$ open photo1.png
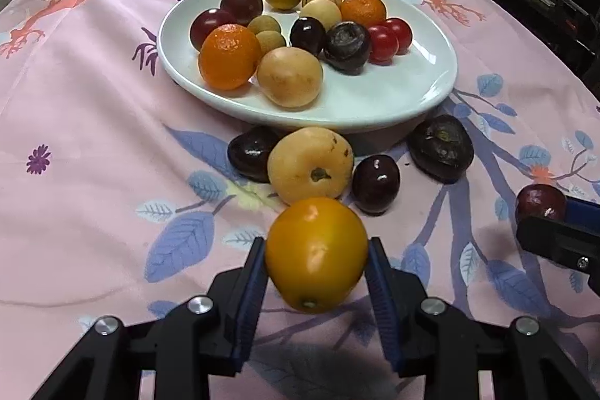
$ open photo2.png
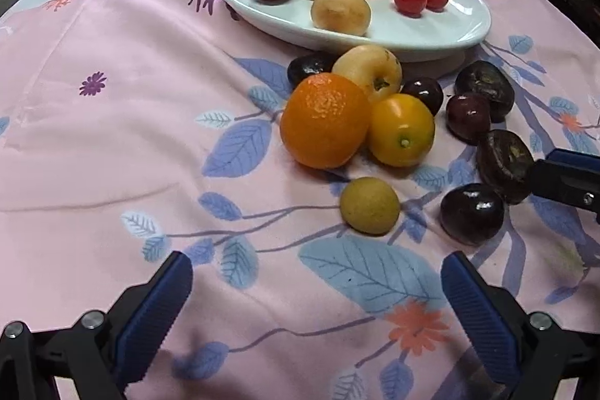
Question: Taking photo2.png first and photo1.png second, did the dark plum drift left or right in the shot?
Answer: left

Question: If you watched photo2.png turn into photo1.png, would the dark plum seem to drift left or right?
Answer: left

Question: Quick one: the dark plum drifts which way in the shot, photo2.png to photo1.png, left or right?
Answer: left

